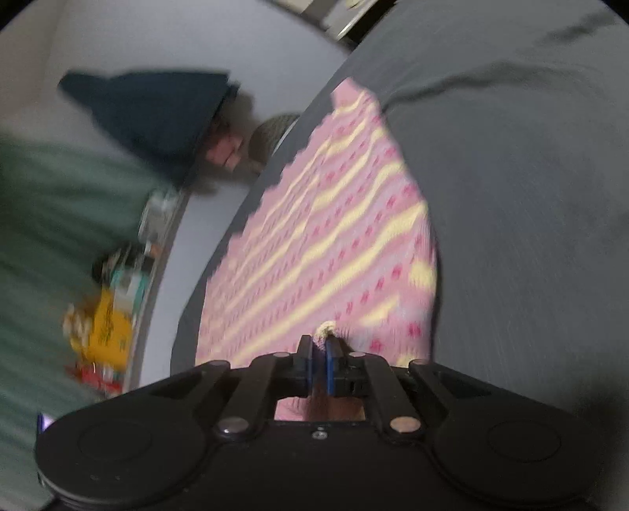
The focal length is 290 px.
From the lens, the dark grey sheet at x=511, y=197 is about 13.5 cm away.
The garment at x=315, y=244 is at a depth of 29.2 cm.
Seen from the camera, the dark blue cloth at x=157, y=110 lies at a depth of 98.0 cm.
From the lens, the surface at x=570, y=220 is about 10.2 cm away.
The distance from the camera to the surface at x=520, y=380 is 10.3 cm.
Judging by eye, the surface at x=241, y=297 is 42.6 cm from the camera.
